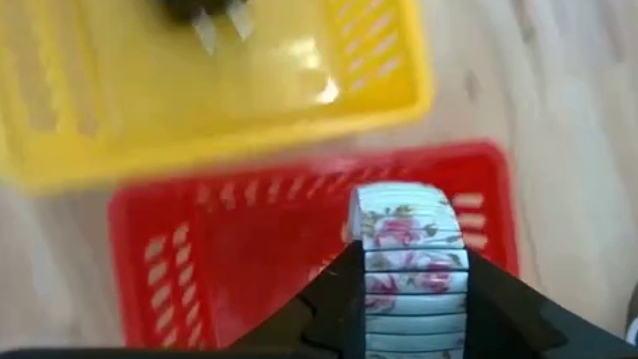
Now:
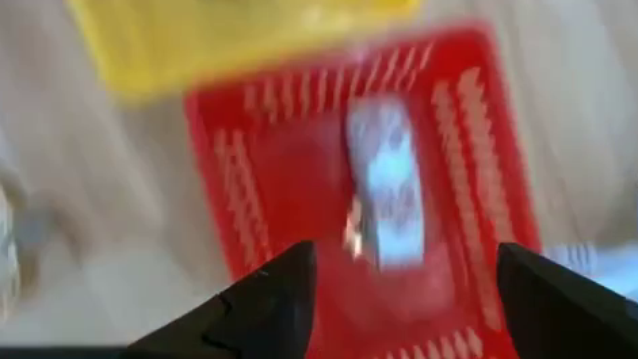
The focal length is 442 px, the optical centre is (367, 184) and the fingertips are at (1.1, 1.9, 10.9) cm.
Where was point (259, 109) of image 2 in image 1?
[214, 203]
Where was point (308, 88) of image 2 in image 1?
[278, 188]
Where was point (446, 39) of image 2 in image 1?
[453, 157]
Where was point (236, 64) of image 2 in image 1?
[197, 160]
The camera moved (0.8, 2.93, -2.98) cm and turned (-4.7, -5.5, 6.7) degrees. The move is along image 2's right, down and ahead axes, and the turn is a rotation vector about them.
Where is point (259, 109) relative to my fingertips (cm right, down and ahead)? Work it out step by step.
Match in image 1: (214, 203)
Lens distortion: small
Corrected for the turn = (214, 203) rotated by (4.7, 5.5, -6.7) degrees = (261, 182)
Shift in y = 182 - 109 = 73 px
Pixels from centre = 182 - 184 = -2 px
Depth = (focal length · move down - pixels from centre · move ahead) / shift = (442 · 2.93 - (-2) · (-2.98)) / 73 = (1295.06 - 5.96) / 73 = 1289.1 / 73 = 17.7 cm
Right of the camera = (x - centre x) · depth / focal length = (259 - 367) · 17.7 / 442 = -4.3 cm
Down from the camera = (y - centre y) · depth / focal length = (109 - 184) · 17.7 / 442 = -3.0 cm
From the fingertips = (right, down, depth) - fingertips = (-4.3, -3.0, 17.7) - (1.1, 1.9, 10.9) = (-5.4, -4.9, 6.8) cm
Between the fingers? no
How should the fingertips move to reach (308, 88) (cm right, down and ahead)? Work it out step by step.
Match in image 1: (278, 188)
Lens distortion: small
Corrected for the turn = (278, 188) rotated by (4.7, 5.5, -6.7) degrees = (320, 160)
Shift in y = 160 - 88 = 72 px
Pixels from centre = 160 - 184 = -24 px
Depth = (focal length · move down - pixels from centre · move ahead) / shift = (442 · 2.93 - (-24) · (-2.98)) / 72 = (1295.06 - 71.52) / 72 = 1223.54 / 72 = 17.0 cm
Right of the camera = (x - centre x) · depth / focal length = (308 - 367) · 17.0 / 442 = -2.3 cm
Down from the camera = (y - centre y) · depth / focal length = (88 - 184) · 17.0 / 442 = -3.7 cm
From the fingertips = (right, down, depth) - fingertips = (-2.3, -3.7, 17.0) - (1.1, 1.9, 10.9) = (-3.4, -5.6, 6.1) cm
Between the fingers? no
